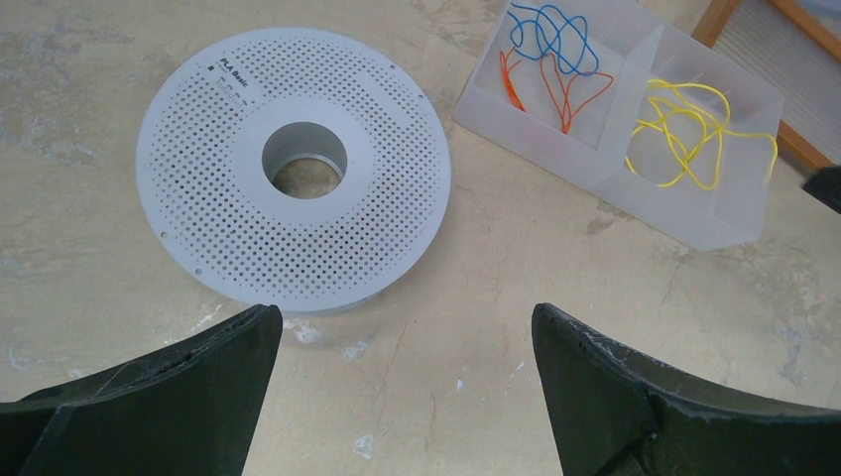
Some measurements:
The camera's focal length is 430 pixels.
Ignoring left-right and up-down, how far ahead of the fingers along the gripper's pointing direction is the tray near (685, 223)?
~190 mm
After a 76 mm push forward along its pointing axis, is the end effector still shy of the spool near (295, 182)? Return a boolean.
True
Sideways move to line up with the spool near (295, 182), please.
Left by 98 mm
